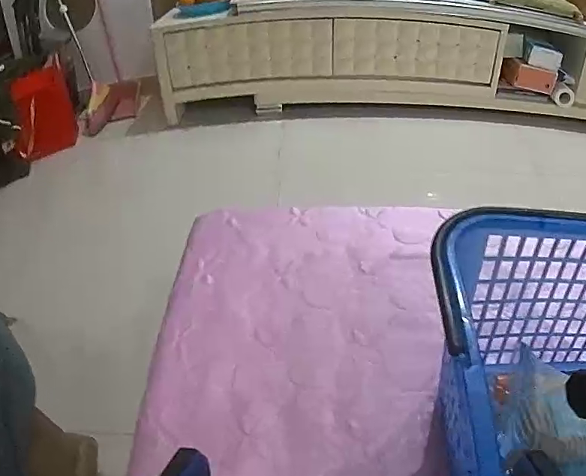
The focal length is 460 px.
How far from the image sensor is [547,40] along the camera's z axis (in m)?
1.35

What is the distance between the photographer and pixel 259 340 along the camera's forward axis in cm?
33.5

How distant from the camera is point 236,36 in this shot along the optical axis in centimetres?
136.2

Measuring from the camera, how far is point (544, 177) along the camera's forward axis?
122.8 centimetres

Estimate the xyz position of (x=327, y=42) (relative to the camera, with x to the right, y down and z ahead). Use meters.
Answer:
(0.090, -0.626, 1.371)

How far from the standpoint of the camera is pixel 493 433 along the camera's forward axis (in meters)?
0.14

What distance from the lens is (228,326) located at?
13.72 inches

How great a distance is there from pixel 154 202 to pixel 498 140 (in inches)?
42.19

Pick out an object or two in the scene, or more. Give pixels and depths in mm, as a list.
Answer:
- long cream cabinet (396, 43): 1361 mm
- pink tabletop (291, 366): 316 mm
- basket (539, 290): 255 mm

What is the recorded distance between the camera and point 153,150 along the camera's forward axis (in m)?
1.46

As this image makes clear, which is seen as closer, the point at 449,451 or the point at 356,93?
the point at 449,451

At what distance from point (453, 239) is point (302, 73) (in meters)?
1.35

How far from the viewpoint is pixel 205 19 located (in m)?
1.32

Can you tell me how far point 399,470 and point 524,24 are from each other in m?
1.48

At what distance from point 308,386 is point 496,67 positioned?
1.44 meters

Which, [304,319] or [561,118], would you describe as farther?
[561,118]

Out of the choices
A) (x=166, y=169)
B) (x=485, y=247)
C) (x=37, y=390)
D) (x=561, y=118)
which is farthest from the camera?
(x=561, y=118)

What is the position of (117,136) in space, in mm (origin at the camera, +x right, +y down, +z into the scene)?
(-642, -389, 1577)
